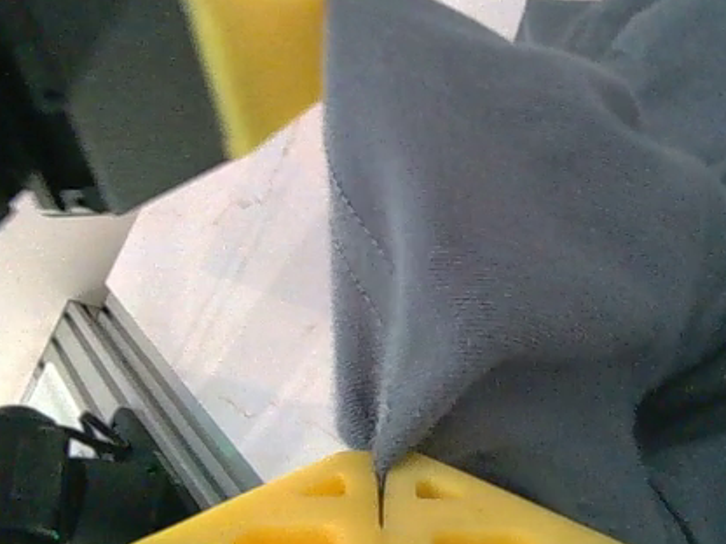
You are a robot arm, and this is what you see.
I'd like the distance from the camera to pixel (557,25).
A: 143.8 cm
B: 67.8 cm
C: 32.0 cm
C
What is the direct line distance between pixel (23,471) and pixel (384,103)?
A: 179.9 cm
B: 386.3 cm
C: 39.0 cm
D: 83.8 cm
C
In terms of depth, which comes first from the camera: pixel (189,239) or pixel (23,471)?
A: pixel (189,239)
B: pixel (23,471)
B
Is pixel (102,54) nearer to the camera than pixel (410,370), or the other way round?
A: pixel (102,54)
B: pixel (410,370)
B
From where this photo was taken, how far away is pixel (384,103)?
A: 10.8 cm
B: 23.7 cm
A
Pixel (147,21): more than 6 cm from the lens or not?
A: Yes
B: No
A
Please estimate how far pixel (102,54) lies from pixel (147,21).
1.3 cm
